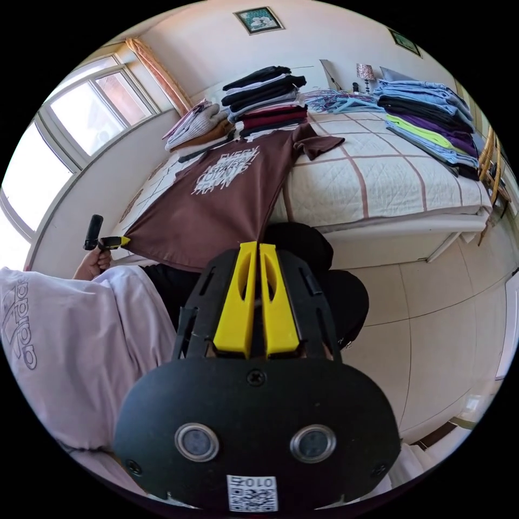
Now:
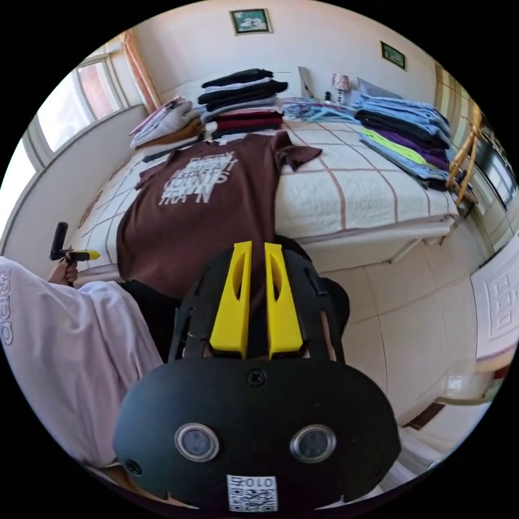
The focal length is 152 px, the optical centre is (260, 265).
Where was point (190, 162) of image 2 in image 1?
[220, 159]
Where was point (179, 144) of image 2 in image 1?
[210, 144]
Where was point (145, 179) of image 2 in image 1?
[180, 177]
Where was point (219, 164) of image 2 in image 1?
[244, 158]
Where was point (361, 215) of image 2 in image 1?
[385, 202]
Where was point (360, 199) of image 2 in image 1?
[382, 186]
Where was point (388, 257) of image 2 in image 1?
[424, 254]
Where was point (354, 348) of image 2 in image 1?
[380, 352]
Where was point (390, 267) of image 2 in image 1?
[426, 266]
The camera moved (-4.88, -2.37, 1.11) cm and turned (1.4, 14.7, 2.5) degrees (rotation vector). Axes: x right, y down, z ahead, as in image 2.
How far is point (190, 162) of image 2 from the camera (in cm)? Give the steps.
Same point in image 1: (220, 159)
Lens distortion: too large to triangulate
Depth ≈ 44.1 cm
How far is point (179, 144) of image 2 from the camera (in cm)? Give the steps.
Same point in image 1: (210, 144)
Lens distortion: too large to triangulate
Depth ≈ 54.6 cm
